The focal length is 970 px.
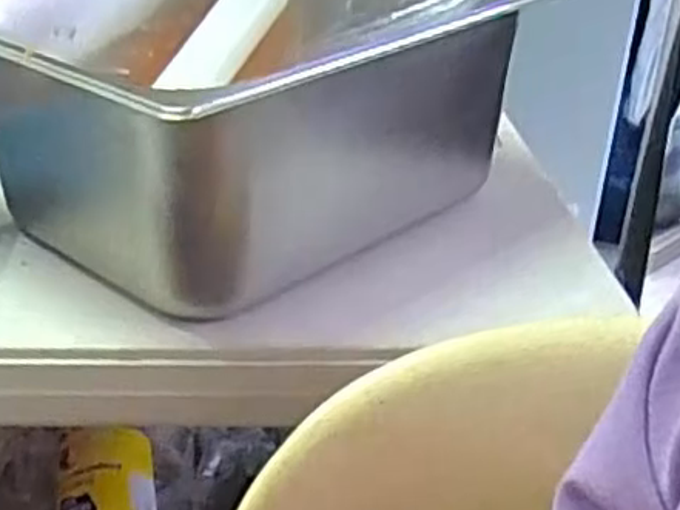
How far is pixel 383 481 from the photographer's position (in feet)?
1.456

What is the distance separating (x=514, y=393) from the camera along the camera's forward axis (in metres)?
0.448

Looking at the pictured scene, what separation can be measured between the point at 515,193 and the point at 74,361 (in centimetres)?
32.9

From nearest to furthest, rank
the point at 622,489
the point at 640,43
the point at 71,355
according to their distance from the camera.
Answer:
1. the point at 622,489
2. the point at 71,355
3. the point at 640,43

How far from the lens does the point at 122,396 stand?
19.37 inches

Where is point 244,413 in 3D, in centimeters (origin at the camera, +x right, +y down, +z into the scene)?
(-5.0, 8.2, 50.5)

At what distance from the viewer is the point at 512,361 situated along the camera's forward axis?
448 mm

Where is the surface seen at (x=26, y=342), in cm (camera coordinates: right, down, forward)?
(-16.0, 4.5, 48.6)

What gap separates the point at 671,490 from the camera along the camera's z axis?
0.295 metres

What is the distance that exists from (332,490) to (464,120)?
26.0 cm

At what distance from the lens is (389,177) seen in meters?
0.582

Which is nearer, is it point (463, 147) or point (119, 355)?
point (119, 355)

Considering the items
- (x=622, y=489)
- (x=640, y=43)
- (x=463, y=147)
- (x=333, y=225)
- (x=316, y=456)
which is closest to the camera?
(x=622, y=489)

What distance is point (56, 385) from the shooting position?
0.486 m

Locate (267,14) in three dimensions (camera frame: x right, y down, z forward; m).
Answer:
(-0.052, -0.173, 0.694)

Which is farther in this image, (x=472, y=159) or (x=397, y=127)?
(x=472, y=159)

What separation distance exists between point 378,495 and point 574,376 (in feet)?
0.334

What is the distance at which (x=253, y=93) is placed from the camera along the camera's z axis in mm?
426

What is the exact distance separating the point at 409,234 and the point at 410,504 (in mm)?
198

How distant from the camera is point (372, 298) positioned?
1.888 ft

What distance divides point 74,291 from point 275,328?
0.373 ft

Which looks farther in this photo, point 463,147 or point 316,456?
point 463,147
